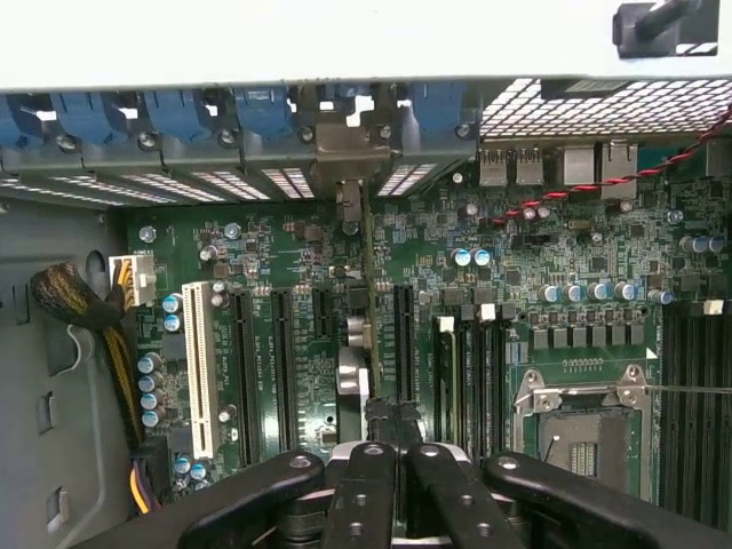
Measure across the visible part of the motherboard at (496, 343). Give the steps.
Actual size ≈ 30.8 cm
Edges: (137, 340), (724, 346)
Size in the image = sqrt((724 - 137)^2 + (346 - 340)^2) = 587 px
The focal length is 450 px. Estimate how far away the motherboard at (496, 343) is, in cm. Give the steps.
Distance = focal length * actual size / size in the image = 450 * 30.8 / 587 = 23.6 cm
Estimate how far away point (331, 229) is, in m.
0.227
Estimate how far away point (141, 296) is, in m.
0.207
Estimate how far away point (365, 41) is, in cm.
7.6
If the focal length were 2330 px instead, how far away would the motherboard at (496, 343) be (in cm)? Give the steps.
Distance = focal length * actual size / size in the image = 2330 * 30.8 / 587 = 122.3 cm
